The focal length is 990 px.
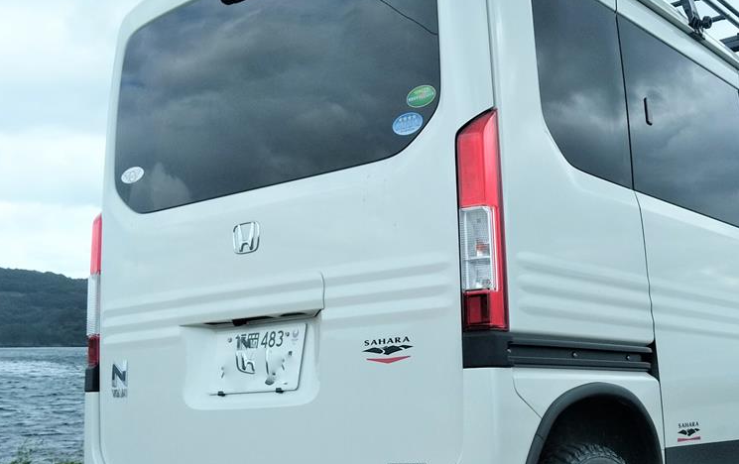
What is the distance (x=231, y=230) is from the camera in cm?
323

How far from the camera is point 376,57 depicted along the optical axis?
9.97 ft

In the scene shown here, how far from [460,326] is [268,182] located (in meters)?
0.91

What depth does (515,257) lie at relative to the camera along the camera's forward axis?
2.69 metres

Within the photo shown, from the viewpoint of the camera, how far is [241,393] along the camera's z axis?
3113mm

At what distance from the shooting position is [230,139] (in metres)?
3.38

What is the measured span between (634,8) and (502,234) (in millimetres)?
1560

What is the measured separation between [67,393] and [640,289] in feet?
112

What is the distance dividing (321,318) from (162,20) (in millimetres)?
1510

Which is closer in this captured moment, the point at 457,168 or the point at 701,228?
the point at 457,168

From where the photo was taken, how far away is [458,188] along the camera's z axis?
2.71m

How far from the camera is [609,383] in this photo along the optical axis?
302cm

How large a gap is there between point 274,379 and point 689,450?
1526mm

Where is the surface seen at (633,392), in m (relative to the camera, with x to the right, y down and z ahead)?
(0.85, 0.51, 3.14)

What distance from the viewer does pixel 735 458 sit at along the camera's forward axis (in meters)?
3.80

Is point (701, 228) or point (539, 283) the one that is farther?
point (701, 228)

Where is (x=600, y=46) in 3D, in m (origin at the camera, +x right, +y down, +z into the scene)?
(0.80, -0.64, 3.47)

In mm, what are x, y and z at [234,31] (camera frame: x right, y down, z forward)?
(-466, -692, 3480)

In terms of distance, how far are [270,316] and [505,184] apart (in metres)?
0.86

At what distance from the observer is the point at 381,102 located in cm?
297
